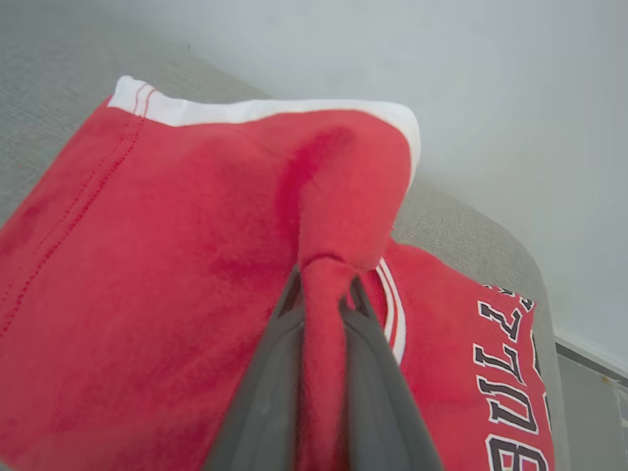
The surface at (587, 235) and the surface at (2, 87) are 663 mm apart.
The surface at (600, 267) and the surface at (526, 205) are 190 mm apart.
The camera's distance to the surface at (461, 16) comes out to 326 mm.
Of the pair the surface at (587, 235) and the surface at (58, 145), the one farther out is the surface at (587, 235).
